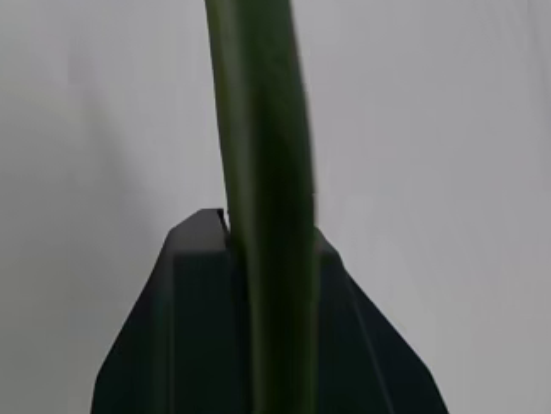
In this photo, of the surface at (x=419, y=363) and the surface at (x=12, y=131), the more distant one is the surface at (x=12, y=131).
From the lens, the surface at (x=111, y=134) is about 171mm away.
The surface at (x=250, y=307) sits 69mm from the camera.
Of the surface at (x=536, y=14) and the surface at (x=343, y=394), the shallower in depth is the surface at (x=343, y=394).
The Euclidean distance from the surface at (x=250, y=307) to the surface at (x=545, y=36) measures 262mm.
